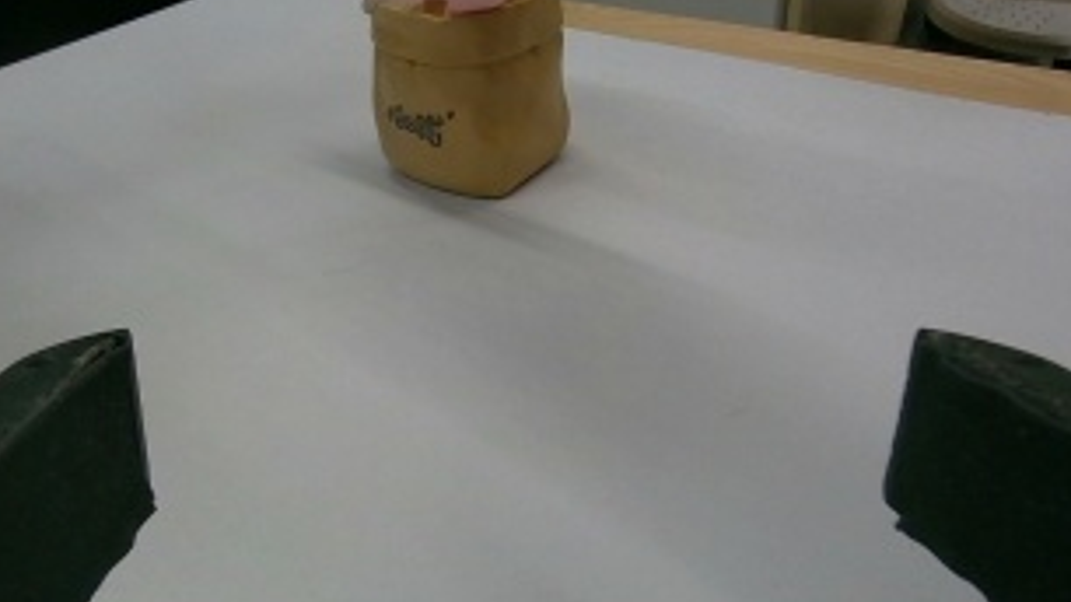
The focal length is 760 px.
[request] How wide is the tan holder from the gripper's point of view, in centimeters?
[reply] 7.7 centimeters
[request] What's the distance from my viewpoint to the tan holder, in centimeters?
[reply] 28.7 centimeters
